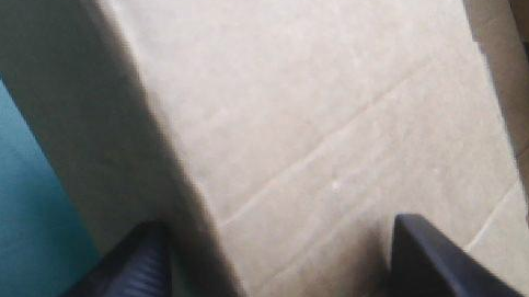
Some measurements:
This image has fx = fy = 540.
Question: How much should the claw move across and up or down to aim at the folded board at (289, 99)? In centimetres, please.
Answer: 0.2 to the right, 3.3 up

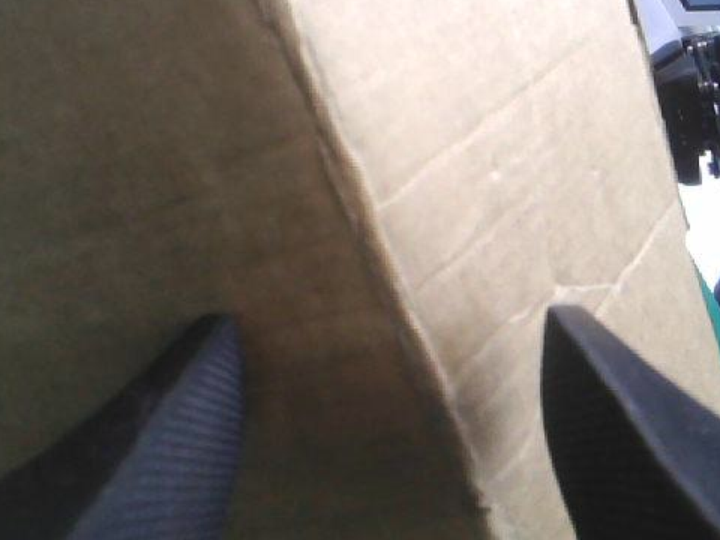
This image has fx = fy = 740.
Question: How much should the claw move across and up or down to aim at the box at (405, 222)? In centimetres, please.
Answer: 0.2 to the right, 2.4 up

